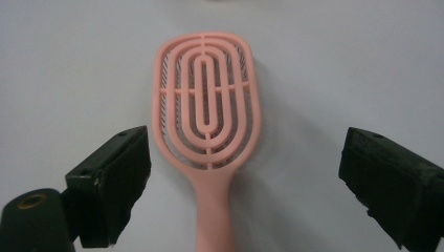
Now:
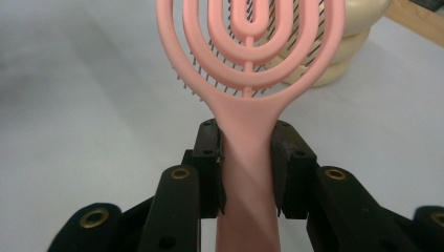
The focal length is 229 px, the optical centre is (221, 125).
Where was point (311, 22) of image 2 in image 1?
moved
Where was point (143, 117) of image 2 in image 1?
[53, 48]
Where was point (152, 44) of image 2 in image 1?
out of view
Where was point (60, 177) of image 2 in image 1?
out of view
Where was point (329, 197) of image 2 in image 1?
on the gripper
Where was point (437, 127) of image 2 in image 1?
[354, 19]
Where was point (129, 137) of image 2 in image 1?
[39, 69]
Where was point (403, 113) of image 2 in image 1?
[322, 10]
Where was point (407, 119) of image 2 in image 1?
[326, 14]
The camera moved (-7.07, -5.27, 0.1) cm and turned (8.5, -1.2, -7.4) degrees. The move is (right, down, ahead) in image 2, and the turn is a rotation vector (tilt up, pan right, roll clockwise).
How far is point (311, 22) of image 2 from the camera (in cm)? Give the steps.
In image 1: it moved, so can't triangulate
Depth ≈ 7.1 cm
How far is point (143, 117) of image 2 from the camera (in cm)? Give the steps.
In image 1: (53, 48)
Lens distortion: small
Without the rotation = (53, 48) rotated by (-8.5, 1.2, 7.4) degrees = (76, 66)
Parallax in x = 76 − 143 = -67 px
Pixels from centre = 76 − 221 = -145 px
Depth = (focal length × move right − pixels from centre × move ahead) ÷ parallax = (229 × (-7.07) − (-145) × 0.1) ÷ (-67) = (-1619.03 − (-14.5)) ÷ (-67) = -1604.53 ÷ (-67) = 23.9 cm
